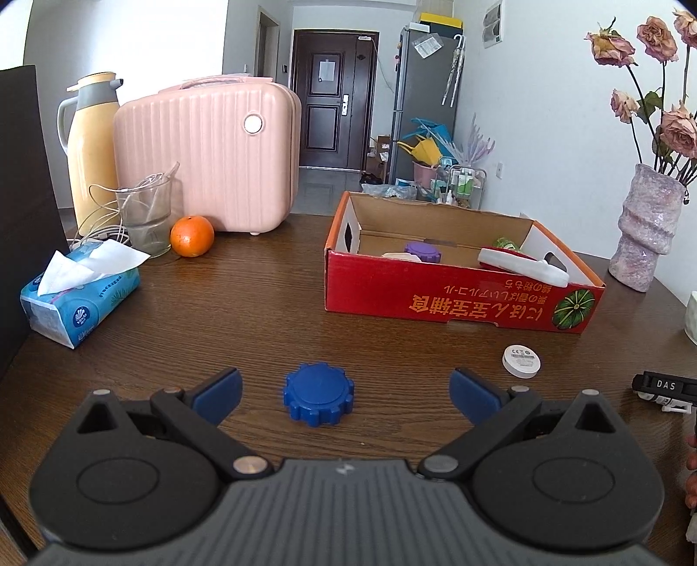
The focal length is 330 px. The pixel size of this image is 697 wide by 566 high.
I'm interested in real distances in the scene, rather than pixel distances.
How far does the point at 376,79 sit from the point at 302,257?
4454mm

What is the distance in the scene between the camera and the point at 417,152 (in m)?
2.495

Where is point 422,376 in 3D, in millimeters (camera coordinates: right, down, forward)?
(66, 75, 271)

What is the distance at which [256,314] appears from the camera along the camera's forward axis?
1.081ft

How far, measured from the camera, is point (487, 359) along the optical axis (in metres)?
0.291

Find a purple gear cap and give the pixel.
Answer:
(421, 251)

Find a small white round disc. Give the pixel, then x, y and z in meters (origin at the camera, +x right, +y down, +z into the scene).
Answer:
(521, 360), at (0.169, 0.068, 0.279)

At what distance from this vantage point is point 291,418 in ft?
0.739

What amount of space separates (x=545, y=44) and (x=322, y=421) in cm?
174.1

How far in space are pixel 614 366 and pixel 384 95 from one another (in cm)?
461.2

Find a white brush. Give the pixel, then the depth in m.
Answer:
(523, 266), 0.294 m

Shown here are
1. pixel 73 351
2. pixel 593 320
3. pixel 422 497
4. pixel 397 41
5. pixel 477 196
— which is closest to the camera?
pixel 422 497

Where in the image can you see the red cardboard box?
[458, 301]

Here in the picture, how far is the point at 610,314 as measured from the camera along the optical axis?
1.247 ft

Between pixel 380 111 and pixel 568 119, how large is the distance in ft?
11.928

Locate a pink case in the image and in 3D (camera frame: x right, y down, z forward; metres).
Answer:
(205, 159), at (-0.205, -0.189, 0.414)

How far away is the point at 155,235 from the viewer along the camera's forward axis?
0.408 metres

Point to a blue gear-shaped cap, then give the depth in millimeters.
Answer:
(319, 399), 223 millimeters

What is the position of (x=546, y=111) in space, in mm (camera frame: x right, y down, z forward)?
(900, -803, 1097)

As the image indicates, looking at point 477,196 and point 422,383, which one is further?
point 477,196

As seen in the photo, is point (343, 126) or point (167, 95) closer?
point (167, 95)

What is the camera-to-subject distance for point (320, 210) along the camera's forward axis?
9.750ft

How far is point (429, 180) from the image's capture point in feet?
7.843
